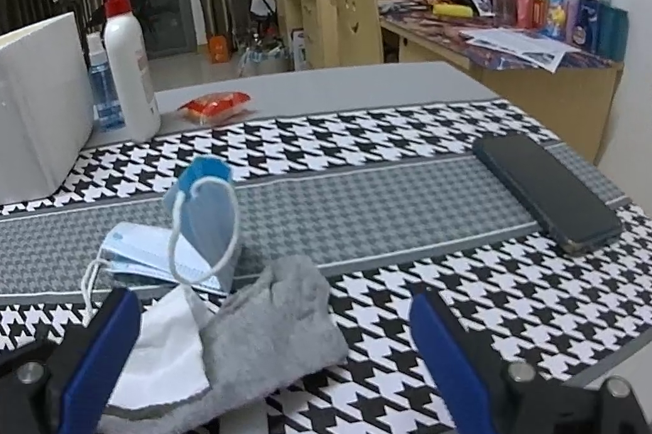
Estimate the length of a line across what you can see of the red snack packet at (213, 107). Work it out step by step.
Actual span ~ 7.4 cm
Edge pixels: (188, 118), (246, 94)
Span in pixels = sqrt((246 - 188)**2 + (118 - 94)**2) = 63 px
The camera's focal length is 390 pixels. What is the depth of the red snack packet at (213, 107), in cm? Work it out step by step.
Depth = focal length * actual span / span in pixels = 390 * 7.4 / 63 = 45.8 cm
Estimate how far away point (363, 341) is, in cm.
19.4
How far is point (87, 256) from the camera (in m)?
0.269
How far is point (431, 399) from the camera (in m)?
0.158
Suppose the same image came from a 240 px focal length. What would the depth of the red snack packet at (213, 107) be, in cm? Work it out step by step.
Depth = focal length * actual span / span in pixels = 240 * 7.4 / 63 = 28.2 cm
